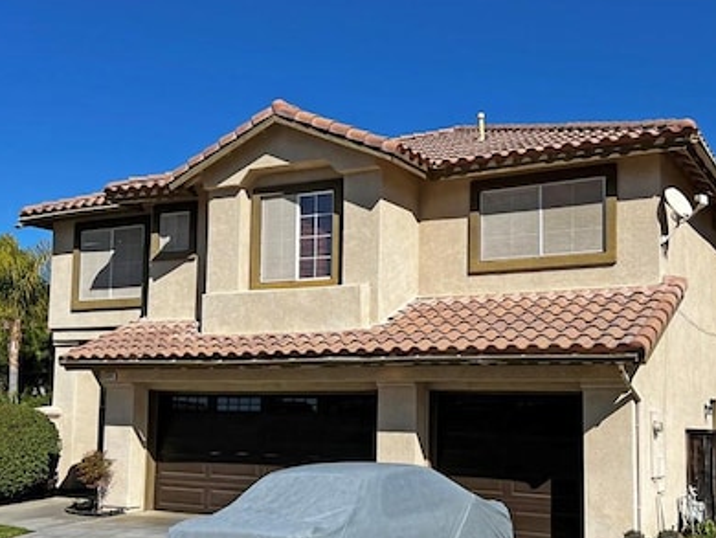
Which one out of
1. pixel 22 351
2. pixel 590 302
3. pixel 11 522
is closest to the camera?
pixel 590 302

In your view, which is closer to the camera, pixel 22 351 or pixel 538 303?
pixel 538 303

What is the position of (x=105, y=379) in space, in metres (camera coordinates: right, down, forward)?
(-4.63, 2.04, 16.52)

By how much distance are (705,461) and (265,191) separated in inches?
339

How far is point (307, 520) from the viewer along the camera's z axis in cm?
775

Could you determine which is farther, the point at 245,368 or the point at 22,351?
the point at 22,351

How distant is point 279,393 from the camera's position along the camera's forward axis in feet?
49.4

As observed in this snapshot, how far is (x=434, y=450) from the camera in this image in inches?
533

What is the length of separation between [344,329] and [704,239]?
277 inches

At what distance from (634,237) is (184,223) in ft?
27.8

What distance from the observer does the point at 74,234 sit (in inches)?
767

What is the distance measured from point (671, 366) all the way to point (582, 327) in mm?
2398

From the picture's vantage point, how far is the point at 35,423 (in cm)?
1801

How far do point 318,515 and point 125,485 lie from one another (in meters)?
9.09

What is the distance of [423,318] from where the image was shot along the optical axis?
13.9 meters

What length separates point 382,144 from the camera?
45.9ft

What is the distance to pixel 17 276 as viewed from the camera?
30.6 meters

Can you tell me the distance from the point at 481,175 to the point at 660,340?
3911mm

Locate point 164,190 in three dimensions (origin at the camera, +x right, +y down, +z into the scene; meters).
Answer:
(-3.50, -1.41, 16.47)

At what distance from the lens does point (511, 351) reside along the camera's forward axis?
39.1 feet

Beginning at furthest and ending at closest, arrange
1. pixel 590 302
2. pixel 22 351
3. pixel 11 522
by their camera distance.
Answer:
1. pixel 22 351
2. pixel 11 522
3. pixel 590 302

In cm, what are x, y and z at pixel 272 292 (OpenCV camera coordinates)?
(-143, 41, 1510)
